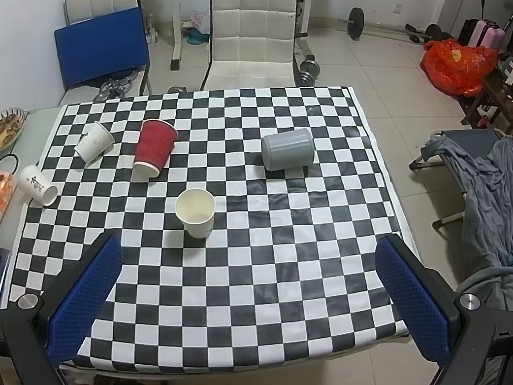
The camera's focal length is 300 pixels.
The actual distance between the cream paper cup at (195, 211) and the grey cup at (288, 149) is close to 24.1 cm.
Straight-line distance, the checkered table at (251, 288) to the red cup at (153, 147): 36.5 cm.
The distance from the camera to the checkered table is 53.3 cm.
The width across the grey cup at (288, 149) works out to 12.0 cm.
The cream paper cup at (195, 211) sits 54.8 cm from the camera.
